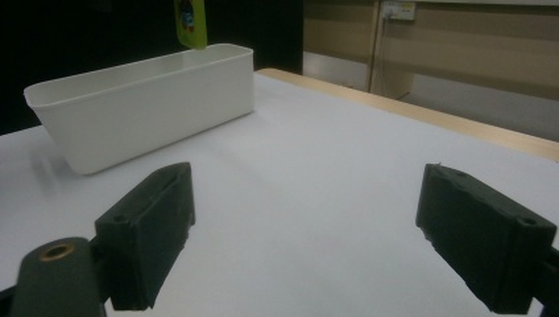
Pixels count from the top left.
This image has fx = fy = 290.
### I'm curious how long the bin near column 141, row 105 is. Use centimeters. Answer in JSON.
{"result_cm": 25.7}

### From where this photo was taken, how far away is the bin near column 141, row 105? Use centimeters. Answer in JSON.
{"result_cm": 33.9}

